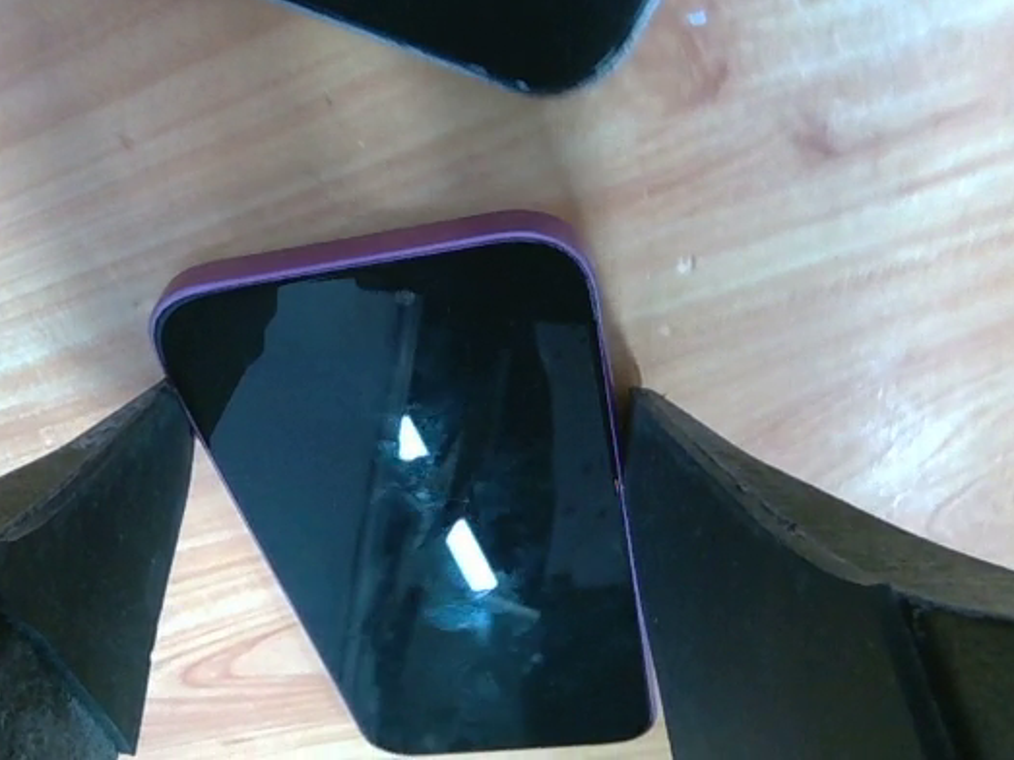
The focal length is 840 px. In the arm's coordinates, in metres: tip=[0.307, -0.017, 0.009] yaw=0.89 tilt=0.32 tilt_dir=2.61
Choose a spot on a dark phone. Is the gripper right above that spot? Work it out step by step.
Dark phone: at (386, 367)
Going straight down, the gripper lands at: (408, 400)
Gap right in the picture ≈ -0.003 m
Gap up in the picture ≈ 0.012 m
Picture right, in the arm's axes = (cos(yaw), sin(yaw)) = (cos(0.89), sin(0.89)) = (0.629, 0.777)
Picture up, in the arm's axes = (-sin(yaw), cos(yaw)) = (-0.777, 0.629)
Move = gap right · picture right + gap up · picture up = -0.003 · (0.629, 0.777) + 0.012 · (-0.777, 0.629) = (-0.011, 0.005) m
Goal = tip + move = (0.307, -0.017) + (-0.011, 0.005) = (0.296, -0.012) m
Distance to move = √((-0.011)² + 0.005²) = 0.012 m
Lined up (within 0.02 m)? 0.012 < 0.02, so yes
